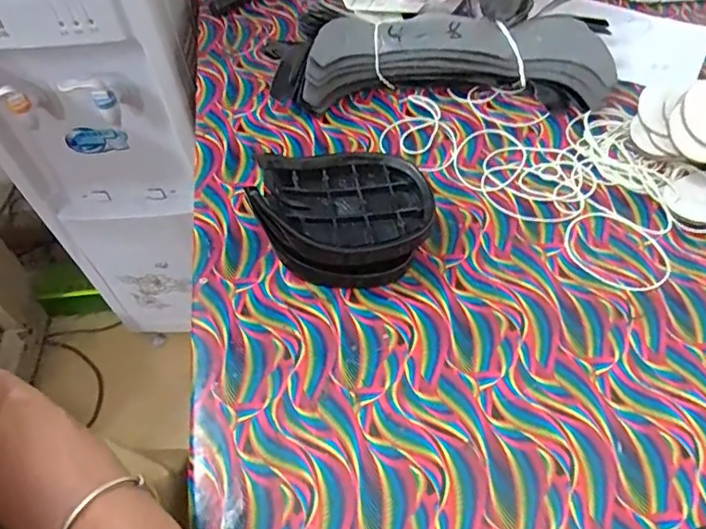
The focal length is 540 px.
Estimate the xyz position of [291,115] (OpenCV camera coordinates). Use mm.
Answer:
(-61, -148, 532)

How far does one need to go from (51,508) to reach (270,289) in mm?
195

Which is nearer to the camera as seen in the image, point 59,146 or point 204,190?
point 204,190

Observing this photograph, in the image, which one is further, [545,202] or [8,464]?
[545,202]

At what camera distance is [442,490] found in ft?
1.07

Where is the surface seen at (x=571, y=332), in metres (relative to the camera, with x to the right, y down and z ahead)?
(0.158, 0.049, 0.389)

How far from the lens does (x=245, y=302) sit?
0.41 m

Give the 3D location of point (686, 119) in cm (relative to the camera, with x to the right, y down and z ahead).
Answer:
(27.5, -12.0, 44.4)

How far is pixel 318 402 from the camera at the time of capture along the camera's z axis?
14.31 inches

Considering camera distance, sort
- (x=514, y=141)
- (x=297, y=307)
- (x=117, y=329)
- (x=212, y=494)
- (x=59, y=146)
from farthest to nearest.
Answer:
(x=117, y=329) > (x=59, y=146) > (x=514, y=141) > (x=297, y=307) > (x=212, y=494)

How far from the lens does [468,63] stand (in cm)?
53.5

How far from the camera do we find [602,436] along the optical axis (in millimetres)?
345

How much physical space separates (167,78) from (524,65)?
437mm

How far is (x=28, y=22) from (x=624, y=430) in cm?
68.2

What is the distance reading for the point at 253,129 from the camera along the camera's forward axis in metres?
0.53

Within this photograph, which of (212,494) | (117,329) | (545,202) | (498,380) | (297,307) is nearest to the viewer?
(212,494)

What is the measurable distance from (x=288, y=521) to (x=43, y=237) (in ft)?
4.43

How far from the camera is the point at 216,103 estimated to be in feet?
1.79

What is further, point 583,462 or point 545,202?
point 545,202

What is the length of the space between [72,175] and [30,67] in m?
0.21

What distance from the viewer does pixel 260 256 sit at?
0.43 meters

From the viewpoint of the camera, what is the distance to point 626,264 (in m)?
0.42

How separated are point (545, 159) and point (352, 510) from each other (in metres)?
0.35
